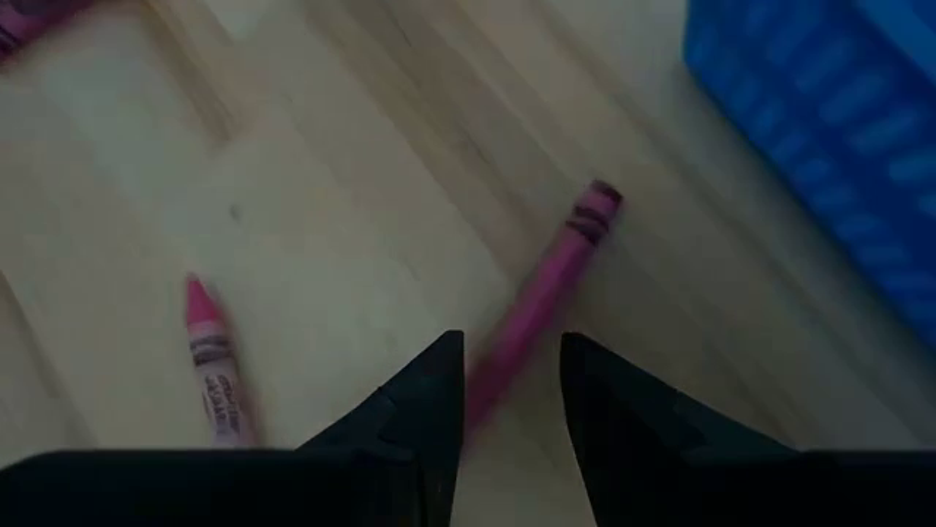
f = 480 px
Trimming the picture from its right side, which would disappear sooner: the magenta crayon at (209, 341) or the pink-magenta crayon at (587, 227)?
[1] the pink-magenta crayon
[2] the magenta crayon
1
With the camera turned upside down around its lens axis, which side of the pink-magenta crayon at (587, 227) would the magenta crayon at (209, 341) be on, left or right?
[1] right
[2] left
1
